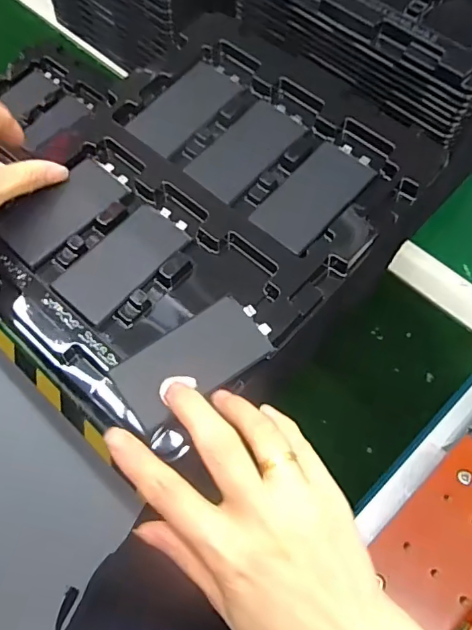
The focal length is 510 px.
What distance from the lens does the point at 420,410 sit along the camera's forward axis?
454 mm

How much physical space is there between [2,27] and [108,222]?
473 mm

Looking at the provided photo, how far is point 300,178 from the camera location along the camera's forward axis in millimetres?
353

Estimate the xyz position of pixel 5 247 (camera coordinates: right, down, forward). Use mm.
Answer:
(-147, -42, 322)

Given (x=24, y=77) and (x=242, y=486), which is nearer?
(x=242, y=486)

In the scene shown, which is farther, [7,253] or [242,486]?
[7,253]

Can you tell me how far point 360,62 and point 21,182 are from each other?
0.260 metres

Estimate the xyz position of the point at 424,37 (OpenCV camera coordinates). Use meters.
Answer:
(0.127, -0.189, 0.368)

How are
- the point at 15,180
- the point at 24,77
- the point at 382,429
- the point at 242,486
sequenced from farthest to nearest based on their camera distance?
1. the point at 24,77
2. the point at 382,429
3. the point at 15,180
4. the point at 242,486

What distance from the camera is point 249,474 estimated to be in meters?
0.228

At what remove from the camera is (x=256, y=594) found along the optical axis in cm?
21.8

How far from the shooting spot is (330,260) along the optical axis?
322 mm

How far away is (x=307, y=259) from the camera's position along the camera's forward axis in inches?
12.77

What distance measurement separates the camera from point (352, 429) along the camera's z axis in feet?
1.466

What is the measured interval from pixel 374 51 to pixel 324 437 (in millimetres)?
297

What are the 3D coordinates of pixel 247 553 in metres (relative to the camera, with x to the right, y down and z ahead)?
(0.004, 0.104, 0.220)

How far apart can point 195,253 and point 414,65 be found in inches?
7.95

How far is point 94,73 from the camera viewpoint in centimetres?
59.3

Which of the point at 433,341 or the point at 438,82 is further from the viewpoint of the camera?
the point at 433,341

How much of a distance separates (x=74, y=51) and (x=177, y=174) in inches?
14.22

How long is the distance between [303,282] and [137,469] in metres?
0.151

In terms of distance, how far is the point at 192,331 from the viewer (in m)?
0.297

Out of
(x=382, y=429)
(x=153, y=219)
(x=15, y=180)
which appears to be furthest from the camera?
(x=382, y=429)
